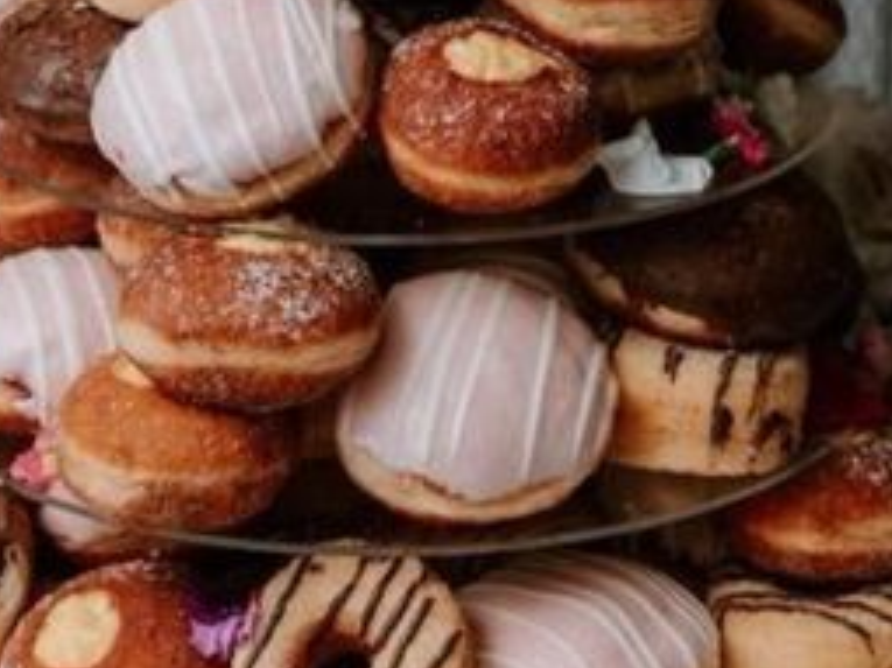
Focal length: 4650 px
The cream topped donut near (236, 92) has a depth from the camera of 1.4 meters.
The depth of the dark chocolate donut near (732, 271) is 1.5 meters.
Seen from the camera, the spot at pixel (547, 606) lies at a depth of 1.5 meters.
The spot at pixel (886, 522) appears at a camera distance of 1.5 meters.
From where the picture was taken, the spot at pixel (480, 501) is about 1.4 meters away.
